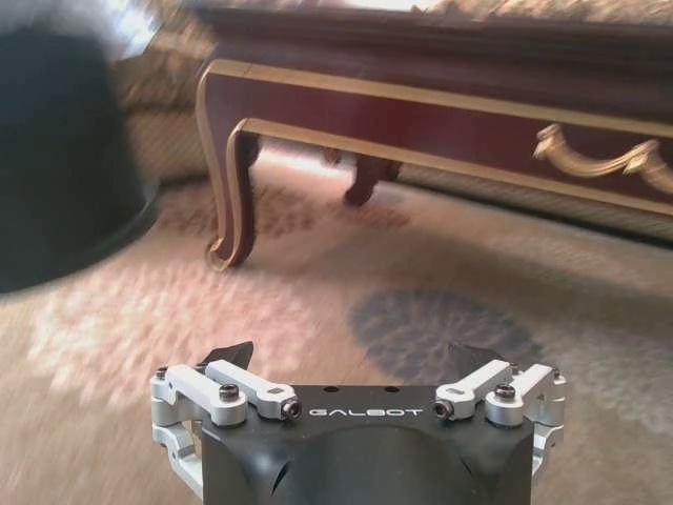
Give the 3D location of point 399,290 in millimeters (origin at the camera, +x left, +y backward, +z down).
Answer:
(-153, -918, 79)

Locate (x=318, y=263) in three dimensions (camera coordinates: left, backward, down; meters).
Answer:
(0.029, -0.997, 0.020)

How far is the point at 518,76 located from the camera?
53.0 cm

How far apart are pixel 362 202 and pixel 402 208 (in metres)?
0.15

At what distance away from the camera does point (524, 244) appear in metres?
1.32

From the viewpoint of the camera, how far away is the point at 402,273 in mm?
1004

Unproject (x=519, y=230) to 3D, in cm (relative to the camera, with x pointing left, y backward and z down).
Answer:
(-67.2, -144.9, -8.6)

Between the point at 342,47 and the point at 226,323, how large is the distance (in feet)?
1.60

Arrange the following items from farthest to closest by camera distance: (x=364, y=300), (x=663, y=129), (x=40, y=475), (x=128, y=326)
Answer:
(x=364, y=300), (x=128, y=326), (x=663, y=129), (x=40, y=475)

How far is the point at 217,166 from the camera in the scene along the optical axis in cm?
81.7

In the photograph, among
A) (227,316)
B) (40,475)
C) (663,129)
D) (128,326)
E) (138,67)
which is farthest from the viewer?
(138,67)

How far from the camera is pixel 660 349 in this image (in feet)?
2.68

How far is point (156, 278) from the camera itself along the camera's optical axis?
2.752 ft

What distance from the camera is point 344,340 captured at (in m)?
0.72

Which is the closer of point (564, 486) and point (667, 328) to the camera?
point (564, 486)

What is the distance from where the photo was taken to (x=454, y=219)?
58.48 inches

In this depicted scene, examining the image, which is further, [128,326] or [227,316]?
[227,316]

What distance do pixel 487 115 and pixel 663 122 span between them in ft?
0.65

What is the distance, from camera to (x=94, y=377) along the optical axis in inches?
22.38

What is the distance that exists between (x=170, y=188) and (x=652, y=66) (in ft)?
4.21

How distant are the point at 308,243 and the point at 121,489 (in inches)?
29.60

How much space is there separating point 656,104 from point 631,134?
3.8 cm

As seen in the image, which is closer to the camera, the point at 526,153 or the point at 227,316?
the point at 526,153
